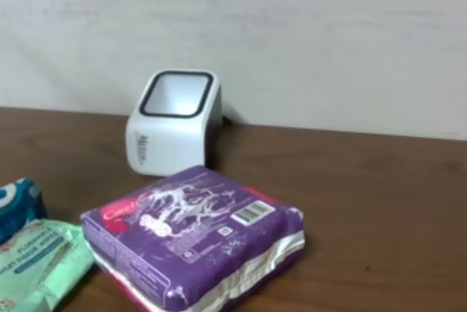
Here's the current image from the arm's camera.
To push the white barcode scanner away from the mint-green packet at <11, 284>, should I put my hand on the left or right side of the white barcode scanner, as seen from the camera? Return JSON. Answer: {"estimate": "left"}
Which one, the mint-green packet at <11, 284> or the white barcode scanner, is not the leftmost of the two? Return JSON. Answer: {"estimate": "the white barcode scanner"}
